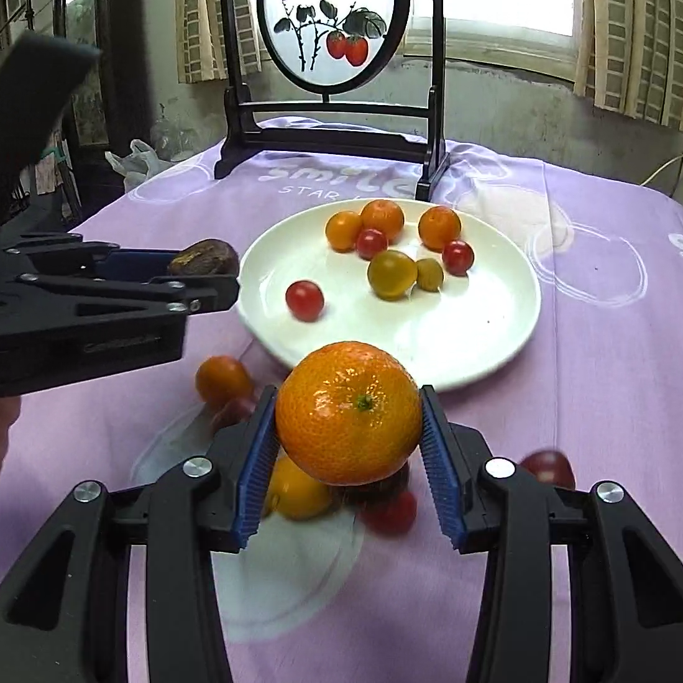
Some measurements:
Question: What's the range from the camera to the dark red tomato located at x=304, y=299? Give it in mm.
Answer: It's about 295 millimetres away.

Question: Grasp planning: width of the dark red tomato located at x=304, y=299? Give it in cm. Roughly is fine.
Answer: 3 centimetres, roughly.

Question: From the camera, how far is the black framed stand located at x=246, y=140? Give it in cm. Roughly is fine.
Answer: About 62 centimetres.

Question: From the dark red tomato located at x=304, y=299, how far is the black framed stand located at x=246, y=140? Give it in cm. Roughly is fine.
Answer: It's about 45 centimetres.

